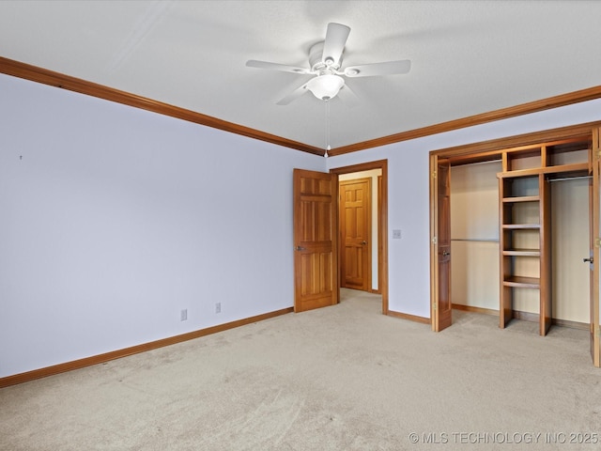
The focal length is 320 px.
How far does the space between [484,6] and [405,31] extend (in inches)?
17.4

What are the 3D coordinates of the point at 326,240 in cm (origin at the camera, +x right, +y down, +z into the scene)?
(41, 23, 500)

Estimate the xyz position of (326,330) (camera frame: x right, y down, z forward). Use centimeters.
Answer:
(31, 126, 382)

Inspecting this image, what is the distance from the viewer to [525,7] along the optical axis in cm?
185

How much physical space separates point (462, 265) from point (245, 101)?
12.7 ft

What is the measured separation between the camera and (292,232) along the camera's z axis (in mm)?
4684

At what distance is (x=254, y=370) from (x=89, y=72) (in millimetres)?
2843

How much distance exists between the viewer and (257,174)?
425 centimetres

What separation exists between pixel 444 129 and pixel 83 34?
12.0 ft

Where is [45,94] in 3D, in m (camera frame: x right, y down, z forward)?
(-2.12, -1.09, 2.65)

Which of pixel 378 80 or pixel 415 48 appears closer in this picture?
pixel 415 48

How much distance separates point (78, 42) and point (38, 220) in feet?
4.67

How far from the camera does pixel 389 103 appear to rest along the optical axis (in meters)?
3.25

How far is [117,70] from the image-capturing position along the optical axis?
2.59 metres

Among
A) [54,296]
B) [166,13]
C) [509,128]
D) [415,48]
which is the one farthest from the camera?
[509,128]

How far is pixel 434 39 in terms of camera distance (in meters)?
2.16

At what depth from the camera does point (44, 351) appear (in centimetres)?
262

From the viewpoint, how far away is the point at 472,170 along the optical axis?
4.70 m

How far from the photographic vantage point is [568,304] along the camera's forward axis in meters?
3.97

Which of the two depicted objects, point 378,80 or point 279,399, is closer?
point 279,399

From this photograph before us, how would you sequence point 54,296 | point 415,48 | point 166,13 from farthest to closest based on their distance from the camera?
point 54,296 → point 415,48 → point 166,13

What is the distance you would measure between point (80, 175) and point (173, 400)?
2.06 metres

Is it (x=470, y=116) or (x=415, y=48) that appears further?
(x=470, y=116)
